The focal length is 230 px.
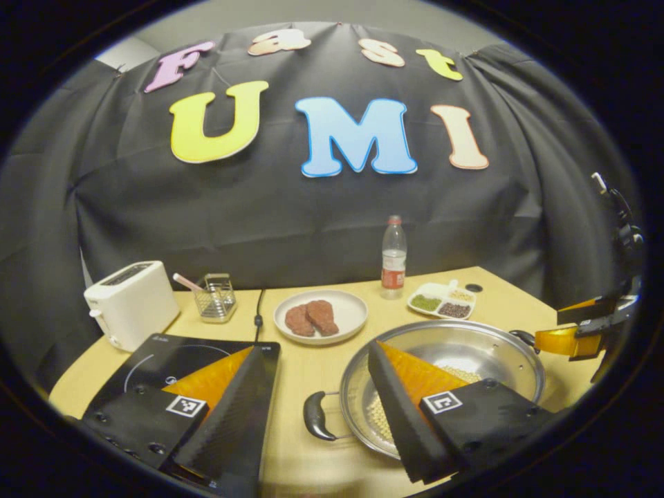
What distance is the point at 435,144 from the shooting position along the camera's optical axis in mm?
577

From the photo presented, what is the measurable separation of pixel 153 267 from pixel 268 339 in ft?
1.122

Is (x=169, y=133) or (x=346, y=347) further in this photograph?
(x=169, y=133)

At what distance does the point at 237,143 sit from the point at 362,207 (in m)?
0.415

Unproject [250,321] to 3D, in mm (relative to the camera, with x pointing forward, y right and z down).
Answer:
(479, -195, 199)

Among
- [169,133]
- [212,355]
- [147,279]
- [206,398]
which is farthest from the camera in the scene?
[169,133]

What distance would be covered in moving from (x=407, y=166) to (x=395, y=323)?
1.626 ft

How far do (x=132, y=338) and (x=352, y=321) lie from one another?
1.612 ft

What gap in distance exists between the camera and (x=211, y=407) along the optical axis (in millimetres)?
59

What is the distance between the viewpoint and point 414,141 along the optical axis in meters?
0.573

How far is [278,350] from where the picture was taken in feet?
1.025

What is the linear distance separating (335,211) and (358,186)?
4.14 inches

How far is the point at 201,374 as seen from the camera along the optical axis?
8.6 centimetres

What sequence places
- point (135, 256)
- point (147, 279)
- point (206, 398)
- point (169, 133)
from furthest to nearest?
1. point (135, 256)
2. point (169, 133)
3. point (147, 279)
4. point (206, 398)

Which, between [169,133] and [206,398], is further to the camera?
[169,133]

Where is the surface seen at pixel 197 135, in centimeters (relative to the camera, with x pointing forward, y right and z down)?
(48.7, -39.0, -39.2)

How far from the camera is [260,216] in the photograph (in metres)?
0.591

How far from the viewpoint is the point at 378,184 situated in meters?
0.595

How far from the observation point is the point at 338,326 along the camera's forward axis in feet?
1.463

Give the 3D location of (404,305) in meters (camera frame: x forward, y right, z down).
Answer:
(0.514, 0.185, 0.157)

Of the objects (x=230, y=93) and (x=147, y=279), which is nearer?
(x=147, y=279)

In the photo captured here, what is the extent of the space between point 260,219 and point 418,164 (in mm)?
508

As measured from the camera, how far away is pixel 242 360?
0.376ft
